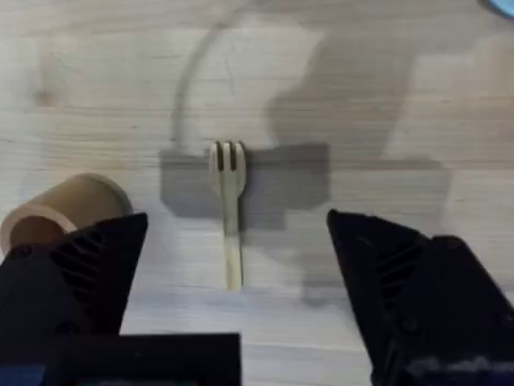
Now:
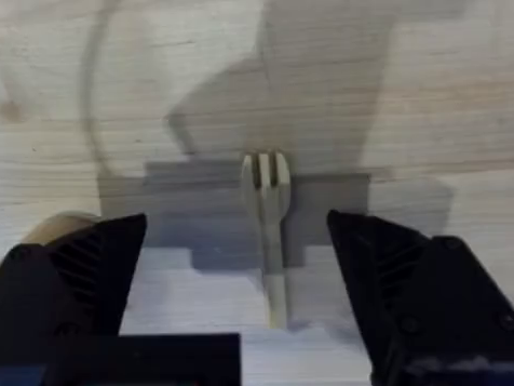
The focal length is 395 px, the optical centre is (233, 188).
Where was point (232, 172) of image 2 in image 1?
[203, 156]
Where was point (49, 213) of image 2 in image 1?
[62, 179]
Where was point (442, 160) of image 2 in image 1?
[361, 158]
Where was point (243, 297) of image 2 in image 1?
[207, 261]
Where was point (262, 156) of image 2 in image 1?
[226, 145]
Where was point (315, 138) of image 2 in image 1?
[266, 134]
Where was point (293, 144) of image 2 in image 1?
[249, 137]
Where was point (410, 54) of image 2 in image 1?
[336, 76]
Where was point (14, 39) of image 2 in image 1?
[52, 45]
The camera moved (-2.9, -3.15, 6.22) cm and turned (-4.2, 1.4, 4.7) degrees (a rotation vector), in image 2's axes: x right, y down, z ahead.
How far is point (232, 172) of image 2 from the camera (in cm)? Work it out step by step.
Match in image 1: (203, 156)
Lens distortion: small
Without the rotation = (203, 156) rotated by (4.2, -1.4, -4.7) degrees = (189, 130)
Shift in x = 189 - 232 = -43 px
Pixels from centre = 189 - 233 = -44 px
Depth = (focal length * move right - pixels from centre * move ahead) / shift = (395 * (-2.9) - (-44) * 6.22) / (-43) = (-1145.5 - (-273.68)) / (-43) = -871.82 / (-43) = 20.3 cm
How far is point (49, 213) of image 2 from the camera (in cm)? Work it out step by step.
Match in image 1: (62, 179)
Lens distortion: small
Without the rotation = (62, 179) rotated by (4.2, -1.4, -4.7) degrees = (49, 164)
Shift in y = 164 - 213 = -49 px
Pixels from centre = 164 - 188 = -24 px
Depth = (focal length * move down - pixels from centre * move ahead) / shift = (395 * (-3.15) - (-24) * 6.22) / (-49) = (-1244.25 - (-149.28)) / (-49) = -1094.97 / (-49) = 22.3 cm
